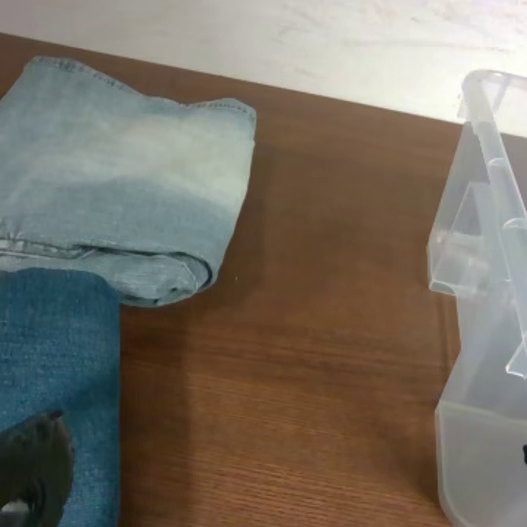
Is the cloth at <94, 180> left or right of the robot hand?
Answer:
Left.
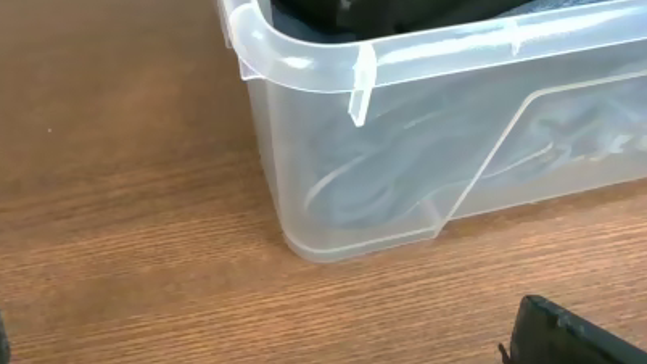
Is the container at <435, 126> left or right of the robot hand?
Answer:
Right.
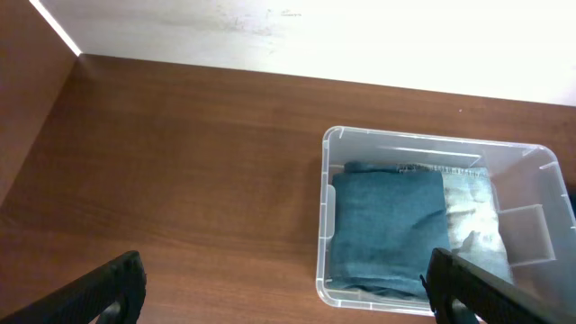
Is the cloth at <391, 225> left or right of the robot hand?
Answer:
Right.
